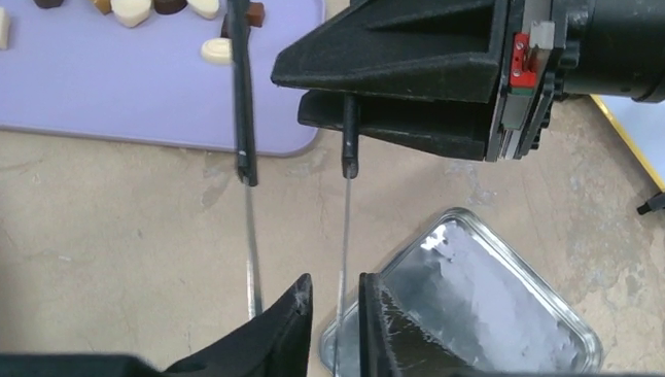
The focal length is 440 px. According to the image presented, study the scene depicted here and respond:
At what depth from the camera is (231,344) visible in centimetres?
8.8

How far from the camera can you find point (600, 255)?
0.407 metres

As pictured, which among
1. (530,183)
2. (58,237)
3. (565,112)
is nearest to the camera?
(58,237)

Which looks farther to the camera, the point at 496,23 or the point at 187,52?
the point at 187,52

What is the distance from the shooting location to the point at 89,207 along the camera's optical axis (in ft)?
1.197

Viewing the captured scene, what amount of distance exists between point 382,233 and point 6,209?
0.295 meters

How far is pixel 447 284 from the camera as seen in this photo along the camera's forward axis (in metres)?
0.369

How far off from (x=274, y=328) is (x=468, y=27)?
0.371 feet

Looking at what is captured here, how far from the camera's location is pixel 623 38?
0.139 m

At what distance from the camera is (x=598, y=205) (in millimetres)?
434

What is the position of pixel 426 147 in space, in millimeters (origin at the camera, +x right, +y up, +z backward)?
(40, 17, -185)

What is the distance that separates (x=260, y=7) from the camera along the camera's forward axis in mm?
465

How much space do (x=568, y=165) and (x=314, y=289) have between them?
0.301 metres

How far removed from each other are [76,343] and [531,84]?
335mm

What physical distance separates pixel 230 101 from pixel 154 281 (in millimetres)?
176

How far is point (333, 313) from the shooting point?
0.351m

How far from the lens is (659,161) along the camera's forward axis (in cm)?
42.6

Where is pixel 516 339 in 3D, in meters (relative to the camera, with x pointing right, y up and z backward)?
(0.155, -0.127, -0.355)

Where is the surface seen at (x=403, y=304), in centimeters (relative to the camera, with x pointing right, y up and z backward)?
(5.8, -9.5, -35.7)

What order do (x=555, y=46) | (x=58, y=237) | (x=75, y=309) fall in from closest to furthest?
(x=555, y=46) < (x=75, y=309) < (x=58, y=237)

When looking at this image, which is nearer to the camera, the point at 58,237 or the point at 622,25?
the point at 622,25

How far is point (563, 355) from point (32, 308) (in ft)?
1.360

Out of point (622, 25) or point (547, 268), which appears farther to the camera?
point (547, 268)
